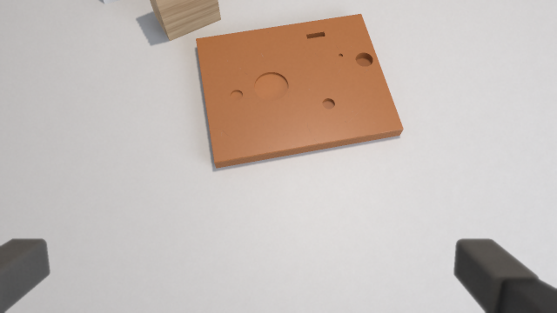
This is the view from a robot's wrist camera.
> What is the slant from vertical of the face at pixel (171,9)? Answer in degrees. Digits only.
0
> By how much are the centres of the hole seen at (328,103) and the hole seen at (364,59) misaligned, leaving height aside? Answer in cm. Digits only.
7
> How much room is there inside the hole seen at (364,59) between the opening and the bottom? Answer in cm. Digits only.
1
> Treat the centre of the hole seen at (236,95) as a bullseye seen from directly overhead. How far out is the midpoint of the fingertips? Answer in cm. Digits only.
22
